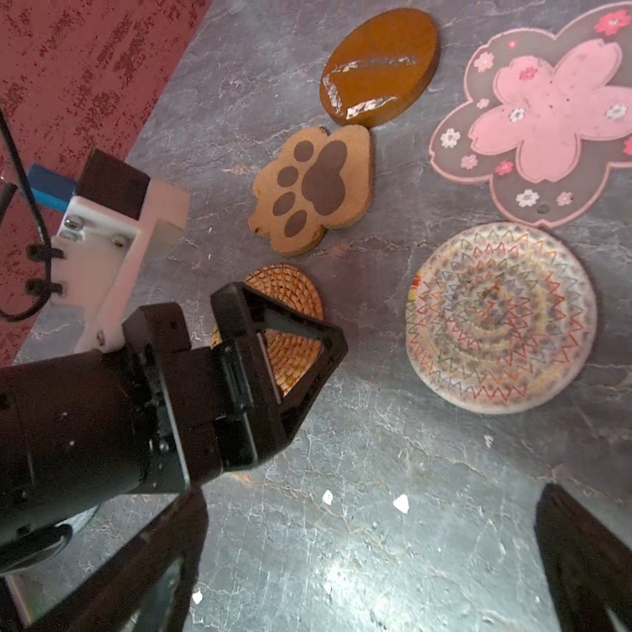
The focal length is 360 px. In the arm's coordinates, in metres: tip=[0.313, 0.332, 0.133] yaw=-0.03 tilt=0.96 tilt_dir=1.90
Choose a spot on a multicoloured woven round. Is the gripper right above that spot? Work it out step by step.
Multicoloured woven round: pixel (500, 297)
Spot straight below the gripper: (459, 487)
Error right in the picture ≈ 0.036 m
Error up in the picture ≈ 0.094 m
Picture right, in the arm's axes = (cos(yaw), sin(yaw)) = (cos(-0.03), sin(-0.03)) = (1.000, -0.030)
Picture up, in the arm's axes = (-sin(yaw), cos(yaw)) = (0.030, 1.000)
Move = error right · picture right + error up · picture up = 0.036 · (1.000, -0.030) + 0.094 · (0.030, 1.000) = (0.039, 0.093) m
New position = tip + move = (0.313, 0.332) + (0.039, 0.093) = (0.352, 0.425) m
Distance to move = √(0.039² + 0.093²) = 0.101 m
Lined up (within 0.02 m)? 0.101 ≥ 0.02, so no
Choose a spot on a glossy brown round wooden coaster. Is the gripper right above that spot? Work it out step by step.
Glossy brown round wooden coaster: pixel (381, 67)
Spot straight below the gripper: (459, 487)
Error right in the picture ≈ -0.028 m
Error up in the picture ≈ 0.301 m
Picture right, in the arm's axes = (cos(yaw), sin(yaw)) = (cos(-0.03), sin(-0.03)) = (1.000, -0.030)
Picture up, in the arm's axes = (-sin(yaw), cos(yaw)) = (0.030, 1.000)
Move = error right · picture right + error up · picture up = -0.028 · (1.000, -0.030) + 0.301 · (0.030, 1.000) = (-0.019, 0.302) m
New position = tip + move = (0.313, 0.332) + (-0.019, 0.302) = (0.294, 0.634) m
Distance to move = √((-0.019)² + 0.302²) = 0.303 m
Lined up (within 0.02 m)? 0.303 ≥ 0.02, so no
